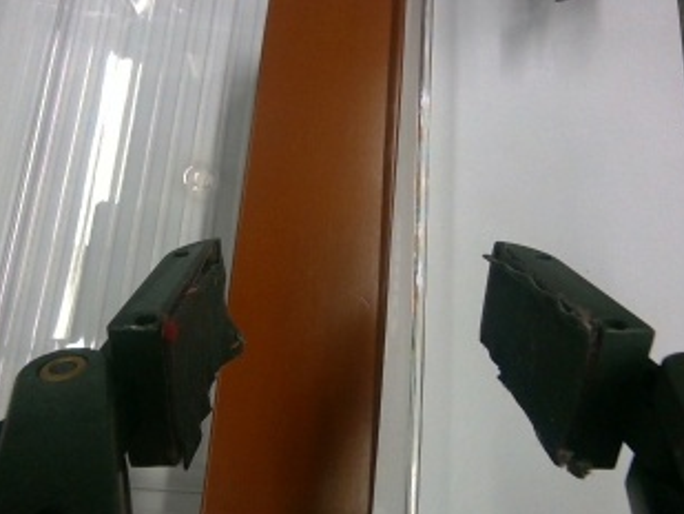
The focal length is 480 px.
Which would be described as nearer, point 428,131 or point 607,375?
point 607,375

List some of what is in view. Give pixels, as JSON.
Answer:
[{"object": "box", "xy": [313, 262]}]

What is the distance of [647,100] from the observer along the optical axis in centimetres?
24.4

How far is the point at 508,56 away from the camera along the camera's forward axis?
240 mm

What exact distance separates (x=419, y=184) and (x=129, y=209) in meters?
0.129

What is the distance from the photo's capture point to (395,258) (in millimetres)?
213

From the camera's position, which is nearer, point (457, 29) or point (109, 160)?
point (109, 160)

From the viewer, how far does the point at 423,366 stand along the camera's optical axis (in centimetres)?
20.4

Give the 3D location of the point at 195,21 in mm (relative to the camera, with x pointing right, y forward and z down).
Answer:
(-70, 225, -113)

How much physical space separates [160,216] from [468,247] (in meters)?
0.136

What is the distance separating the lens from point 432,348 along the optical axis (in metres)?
0.206

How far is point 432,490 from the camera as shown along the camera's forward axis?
195mm

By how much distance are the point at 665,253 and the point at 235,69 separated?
21.6cm

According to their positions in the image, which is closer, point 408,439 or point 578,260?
point 408,439

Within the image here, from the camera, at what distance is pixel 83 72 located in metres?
0.213

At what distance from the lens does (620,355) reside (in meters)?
0.072

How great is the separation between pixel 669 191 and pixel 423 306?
132 mm

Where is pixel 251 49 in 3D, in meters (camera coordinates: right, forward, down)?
(-0.043, 0.226, -0.098)
